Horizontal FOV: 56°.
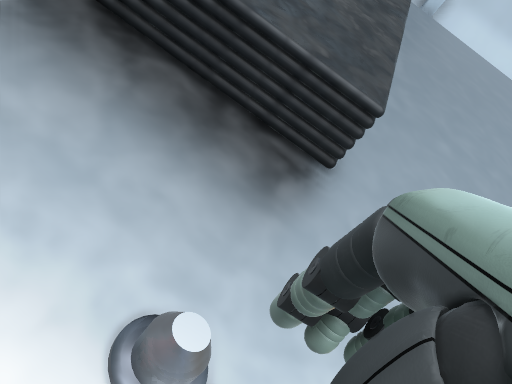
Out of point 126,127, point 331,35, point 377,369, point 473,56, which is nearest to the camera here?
point 377,369

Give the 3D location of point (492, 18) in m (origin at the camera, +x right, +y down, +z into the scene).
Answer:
(0.678, -0.497, 1.376)

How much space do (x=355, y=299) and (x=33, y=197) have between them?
0.272m

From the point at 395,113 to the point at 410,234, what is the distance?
2.395 ft

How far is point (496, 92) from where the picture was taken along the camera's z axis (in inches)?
48.24

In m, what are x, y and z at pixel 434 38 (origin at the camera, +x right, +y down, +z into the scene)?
(0.463, -0.398, 1.244)

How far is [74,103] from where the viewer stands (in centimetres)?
44.5

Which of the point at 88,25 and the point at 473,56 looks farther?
the point at 473,56

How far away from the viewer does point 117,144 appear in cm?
44.0

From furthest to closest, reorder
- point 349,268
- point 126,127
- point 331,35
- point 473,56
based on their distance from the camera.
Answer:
point 473,56 → point 331,35 → point 126,127 → point 349,268

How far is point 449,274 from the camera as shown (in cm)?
10.0

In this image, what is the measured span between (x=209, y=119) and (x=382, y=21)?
35.9cm

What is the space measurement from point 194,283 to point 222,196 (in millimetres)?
108

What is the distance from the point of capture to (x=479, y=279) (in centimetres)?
9.1

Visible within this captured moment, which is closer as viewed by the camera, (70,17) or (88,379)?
(88,379)

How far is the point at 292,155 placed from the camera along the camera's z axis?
575 mm

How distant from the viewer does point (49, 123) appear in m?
0.415

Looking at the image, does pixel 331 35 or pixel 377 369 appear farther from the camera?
pixel 331 35

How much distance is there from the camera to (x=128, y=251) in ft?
1.231

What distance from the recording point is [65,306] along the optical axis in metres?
0.323

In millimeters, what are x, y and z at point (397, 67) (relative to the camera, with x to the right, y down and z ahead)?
(283, -249, 960)

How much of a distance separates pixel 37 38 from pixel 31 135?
0.437 ft

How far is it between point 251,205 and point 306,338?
25.2 cm
